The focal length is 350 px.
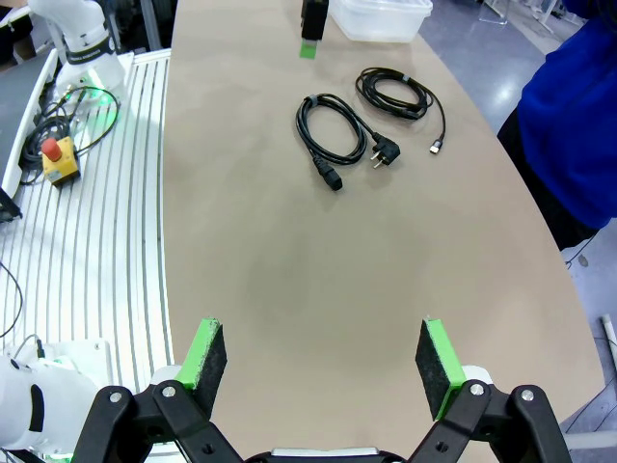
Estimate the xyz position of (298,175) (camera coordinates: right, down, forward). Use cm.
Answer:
(-1.7, -9.4, 49.4)

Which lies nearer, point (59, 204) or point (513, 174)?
point (513, 174)

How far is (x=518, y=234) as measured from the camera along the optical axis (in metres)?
0.485

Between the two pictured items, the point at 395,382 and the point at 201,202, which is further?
the point at 201,202

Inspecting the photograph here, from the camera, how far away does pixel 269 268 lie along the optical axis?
425 millimetres

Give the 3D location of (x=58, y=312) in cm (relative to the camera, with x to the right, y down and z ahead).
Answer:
(-45.5, 12.9, 50.1)

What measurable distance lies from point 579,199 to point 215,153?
2.435ft

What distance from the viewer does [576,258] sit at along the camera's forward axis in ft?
5.106

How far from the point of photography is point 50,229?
57.3 centimetres

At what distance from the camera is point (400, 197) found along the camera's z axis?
0.494 metres

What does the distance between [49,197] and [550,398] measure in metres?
0.992

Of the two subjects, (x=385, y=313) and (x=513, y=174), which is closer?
(x=385, y=313)

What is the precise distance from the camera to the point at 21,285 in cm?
51.1

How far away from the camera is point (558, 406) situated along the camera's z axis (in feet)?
1.182

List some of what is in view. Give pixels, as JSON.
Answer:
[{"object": "thicker coiled power cable", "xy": [333, 130]}, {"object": "clear plastic bin", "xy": [381, 17]}, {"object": "thin coiled cable", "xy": [395, 92]}]

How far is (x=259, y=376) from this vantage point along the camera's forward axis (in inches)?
14.33

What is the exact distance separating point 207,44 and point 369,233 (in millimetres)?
541

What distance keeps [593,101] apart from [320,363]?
0.656 m
